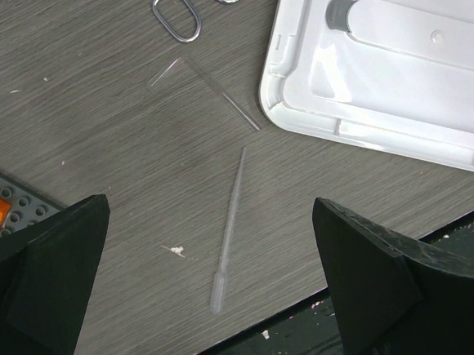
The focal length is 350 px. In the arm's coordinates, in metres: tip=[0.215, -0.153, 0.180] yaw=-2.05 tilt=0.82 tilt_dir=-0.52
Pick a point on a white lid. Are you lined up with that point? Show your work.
White lid: pixel (407, 87)
Spot straight below the gripper: (202, 169)
Gap right in the image ≈ 0.184 m
Gap up in the image ≈ 0.075 m
Image right, in the arm's axes = (cos(yaw), sin(yaw)) = (cos(-2.05), sin(-2.05)) = (-0.461, -0.887)
Image up, in the arm's axes = (-sin(yaw), cos(yaw)) = (0.887, -0.461)
Move = gap right × image right + gap up × image up = 0.184 × (-0.461, -0.887) + 0.075 × (0.887, -0.461) = (-0.018, -0.198) m
Goal = tip + move = (0.215, -0.153) + (-0.018, -0.198) = (0.197, -0.351) m
Distance to move = √((-0.018)² + (-0.198)²) = 0.199 m
Lined up (within 0.02 m)? 0.199 ≥ 0.02, so no
